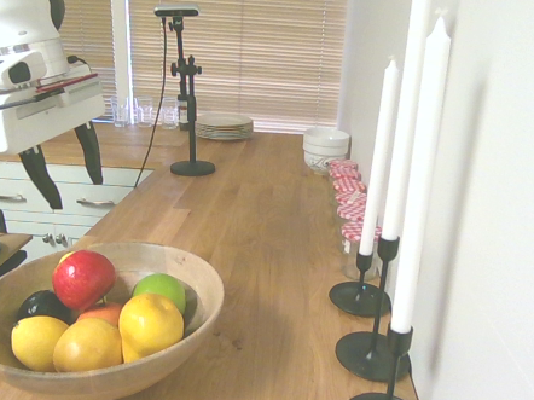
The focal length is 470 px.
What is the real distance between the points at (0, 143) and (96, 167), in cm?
16.8
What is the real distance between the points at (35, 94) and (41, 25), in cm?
8.7
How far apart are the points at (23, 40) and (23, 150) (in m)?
0.14
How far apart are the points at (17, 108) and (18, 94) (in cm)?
2.0
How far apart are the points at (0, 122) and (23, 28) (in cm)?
12.2
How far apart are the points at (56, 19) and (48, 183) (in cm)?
25.3
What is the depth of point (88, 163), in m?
0.73
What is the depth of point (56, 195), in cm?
65.9
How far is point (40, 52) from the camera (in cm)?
60.0
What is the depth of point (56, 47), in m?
0.62
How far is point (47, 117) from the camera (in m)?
0.64
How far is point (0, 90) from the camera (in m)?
0.56
